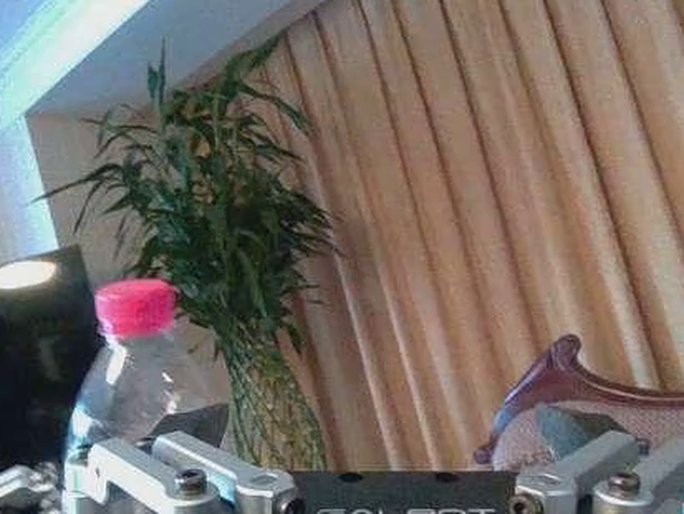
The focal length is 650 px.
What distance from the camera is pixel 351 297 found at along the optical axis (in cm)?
269.8

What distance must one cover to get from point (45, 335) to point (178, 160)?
0.78m

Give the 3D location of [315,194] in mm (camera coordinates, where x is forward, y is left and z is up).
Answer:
(2749, 111, 262)

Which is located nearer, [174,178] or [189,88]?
[174,178]

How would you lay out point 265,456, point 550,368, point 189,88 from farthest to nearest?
1. point 189,88
2. point 265,456
3. point 550,368

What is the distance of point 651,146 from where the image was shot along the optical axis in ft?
6.39

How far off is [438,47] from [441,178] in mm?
473

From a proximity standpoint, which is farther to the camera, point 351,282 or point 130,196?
point 351,282

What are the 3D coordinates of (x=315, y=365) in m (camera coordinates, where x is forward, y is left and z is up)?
(2.845, 0.116, -0.478)

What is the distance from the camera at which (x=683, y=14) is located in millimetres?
1862

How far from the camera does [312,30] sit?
8.814 ft

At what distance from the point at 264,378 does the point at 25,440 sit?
84.6 centimetres

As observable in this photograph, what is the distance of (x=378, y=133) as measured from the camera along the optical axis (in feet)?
8.35

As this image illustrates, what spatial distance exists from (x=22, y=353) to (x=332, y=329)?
1192 millimetres

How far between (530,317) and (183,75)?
5.757 ft

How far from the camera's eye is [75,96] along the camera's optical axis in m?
2.65

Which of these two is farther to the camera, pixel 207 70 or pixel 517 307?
pixel 207 70

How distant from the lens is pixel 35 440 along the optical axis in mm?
2197

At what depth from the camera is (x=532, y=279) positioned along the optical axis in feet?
7.34

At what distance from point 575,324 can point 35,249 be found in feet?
7.00

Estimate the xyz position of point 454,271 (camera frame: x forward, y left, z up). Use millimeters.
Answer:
(2417, -421, -53)

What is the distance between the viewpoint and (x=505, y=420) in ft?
5.72

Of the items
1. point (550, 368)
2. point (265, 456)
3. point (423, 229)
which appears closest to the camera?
point (550, 368)
